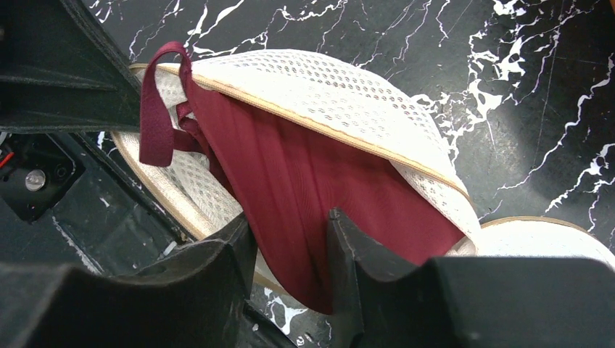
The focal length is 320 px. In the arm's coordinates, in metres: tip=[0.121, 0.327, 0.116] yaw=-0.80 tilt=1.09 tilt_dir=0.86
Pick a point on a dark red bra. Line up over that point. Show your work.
Dark red bra: pixel (293, 174)
Where the gripper would land: (291, 214)
Error right in the image ≈ 0.001 m
Error up in the image ≈ 0.020 m
Image right, in the arm's axes = (cos(yaw), sin(yaw)) = (cos(-0.80), sin(-0.80)) = (0.697, -0.717)
Image up, in the arm's axes = (-sin(yaw), cos(yaw)) = (0.717, 0.697)
Move = error right * image right + error up * image up = 0.001 * (0.697, -0.717) + 0.020 * (0.717, 0.697) = (0.015, 0.013) m
Target = tip + move = (0.121, 0.327) + (0.015, 0.013) = (0.136, 0.340) m
Distance to move = sqrt(0.015^2 + 0.013^2) = 0.01985 m
Lined up before moving (within 0.02 m)? 0.01985 < 0.02, so yes
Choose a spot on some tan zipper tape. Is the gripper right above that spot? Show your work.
Tan zipper tape: pixel (212, 85)
Where the gripper would land: (291, 214)
Error right in the image ≈ -0.033 m
Error up in the image ≈ 0.059 m
Image right, in the arm's axes = (cos(yaw), sin(yaw)) = (cos(-0.80), sin(-0.80)) = (0.697, -0.717)
Image up, in the arm's axes = (-sin(yaw), cos(yaw)) = (0.717, 0.697)
Move = error right * image right + error up * image up = -0.033 * (0.697, -0.717) + 0.059 * (0.717, 0.697) = (0.019, 0.065) m
Target = tip + move = (0.121, 0.327) + (0.019, 0.065) = (0.140, 0.392) m
Distance to move = sqrt(0.019^2 + 0.065^2) = 0.068 m
Lined up (within 0.02 m)? 0.068 >= 0.02, so no
